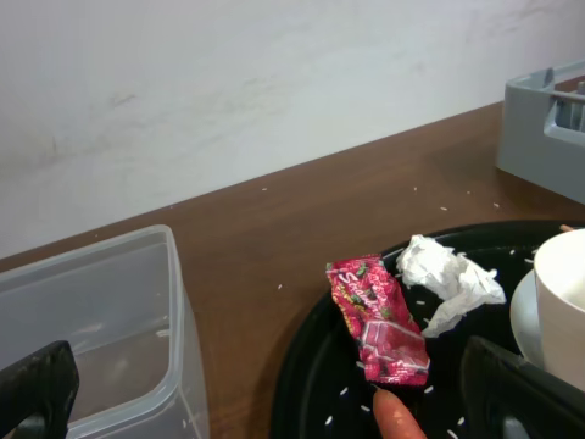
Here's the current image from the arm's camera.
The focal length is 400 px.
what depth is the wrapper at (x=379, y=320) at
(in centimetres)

That's 31.1 centimetres.

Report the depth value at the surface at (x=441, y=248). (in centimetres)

35.0 centimetres or so.

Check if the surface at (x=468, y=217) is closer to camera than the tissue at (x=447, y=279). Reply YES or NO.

NO.

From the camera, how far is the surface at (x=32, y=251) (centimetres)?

The surface at (x=32, y=251) sits about 57.4 centimetres away.

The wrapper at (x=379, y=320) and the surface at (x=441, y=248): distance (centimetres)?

I'd say 9.0 centimetres.

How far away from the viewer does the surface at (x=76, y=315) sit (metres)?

0.342 metres from the camera.

